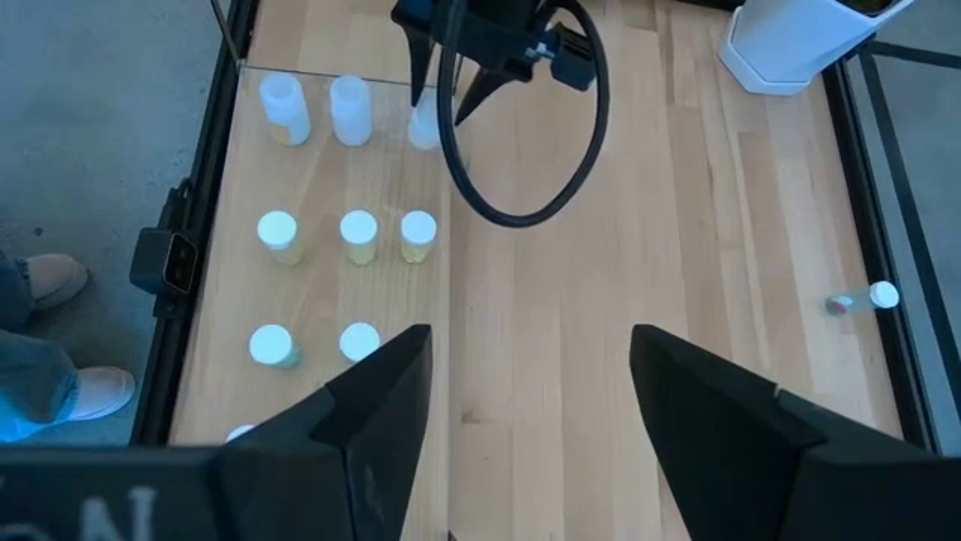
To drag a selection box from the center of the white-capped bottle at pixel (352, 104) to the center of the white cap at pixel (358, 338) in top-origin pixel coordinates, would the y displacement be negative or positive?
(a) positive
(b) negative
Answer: a
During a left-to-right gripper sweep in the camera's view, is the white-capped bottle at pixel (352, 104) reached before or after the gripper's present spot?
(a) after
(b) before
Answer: b
